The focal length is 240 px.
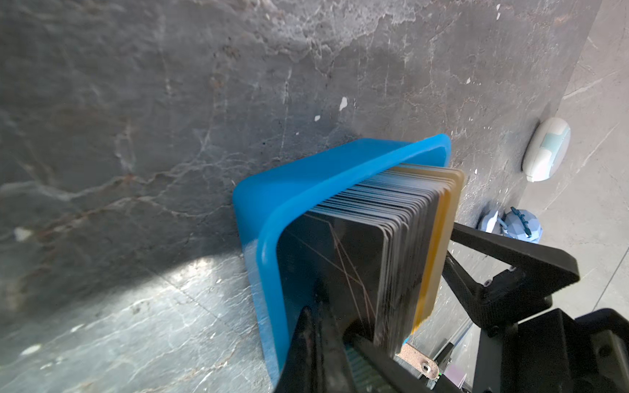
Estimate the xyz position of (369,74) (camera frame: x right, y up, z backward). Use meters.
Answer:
(0.027, 0.056, -0.118)

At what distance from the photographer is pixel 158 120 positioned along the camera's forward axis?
7.1cm

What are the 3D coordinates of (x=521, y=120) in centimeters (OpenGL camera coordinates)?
(28.5, 9.8, -32.8)

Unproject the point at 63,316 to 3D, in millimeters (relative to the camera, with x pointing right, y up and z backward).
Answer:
(-74, -33, -75)

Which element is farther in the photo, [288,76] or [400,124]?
[400,124]

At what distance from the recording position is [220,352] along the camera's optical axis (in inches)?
4.74

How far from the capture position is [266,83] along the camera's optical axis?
0.285 ft

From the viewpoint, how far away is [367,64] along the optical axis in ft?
0.37

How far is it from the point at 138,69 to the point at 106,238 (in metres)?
0.05

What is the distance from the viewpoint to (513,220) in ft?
1.51

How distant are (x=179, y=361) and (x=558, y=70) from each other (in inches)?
22.69

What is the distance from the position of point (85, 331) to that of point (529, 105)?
18.66 inches

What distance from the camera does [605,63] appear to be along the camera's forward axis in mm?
462

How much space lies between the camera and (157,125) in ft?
0.23

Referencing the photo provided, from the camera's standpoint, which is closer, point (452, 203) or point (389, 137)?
point (452, 203)

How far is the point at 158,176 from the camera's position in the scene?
76 mm

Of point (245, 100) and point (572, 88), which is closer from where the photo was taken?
point (245, 100)

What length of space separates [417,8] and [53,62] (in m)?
0.15

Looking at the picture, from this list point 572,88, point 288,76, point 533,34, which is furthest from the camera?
point 572,88

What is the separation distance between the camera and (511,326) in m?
0.15

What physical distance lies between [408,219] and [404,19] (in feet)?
0.32

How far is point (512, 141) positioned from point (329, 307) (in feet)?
1.26

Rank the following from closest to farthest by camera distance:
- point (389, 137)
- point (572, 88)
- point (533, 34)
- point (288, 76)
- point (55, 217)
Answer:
1. point (55, 217)
2. point (288, 76)
3. point (389, 137)
4. point (533, 34)
5. point (572, 88)
